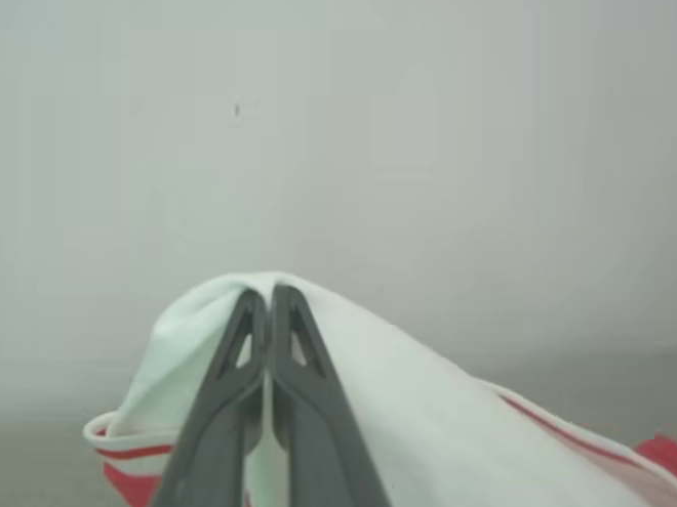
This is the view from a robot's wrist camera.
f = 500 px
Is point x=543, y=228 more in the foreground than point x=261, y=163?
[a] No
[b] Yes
[a]
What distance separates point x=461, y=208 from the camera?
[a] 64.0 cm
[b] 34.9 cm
[a]
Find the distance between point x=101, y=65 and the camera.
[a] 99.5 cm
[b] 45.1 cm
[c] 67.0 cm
[b]
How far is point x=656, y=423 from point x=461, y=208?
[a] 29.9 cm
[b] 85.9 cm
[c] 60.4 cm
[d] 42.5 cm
[a]
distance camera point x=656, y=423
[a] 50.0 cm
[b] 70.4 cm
[a]
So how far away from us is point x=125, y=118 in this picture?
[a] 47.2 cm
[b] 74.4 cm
[a]
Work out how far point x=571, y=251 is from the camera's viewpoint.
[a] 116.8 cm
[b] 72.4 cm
[b]
